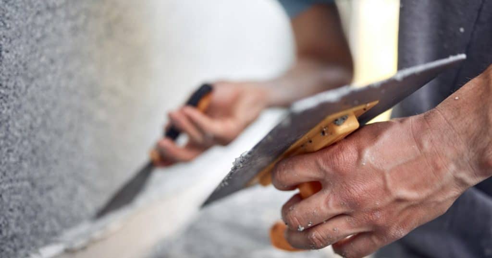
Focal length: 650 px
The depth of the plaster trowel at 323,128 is 0.50 m.
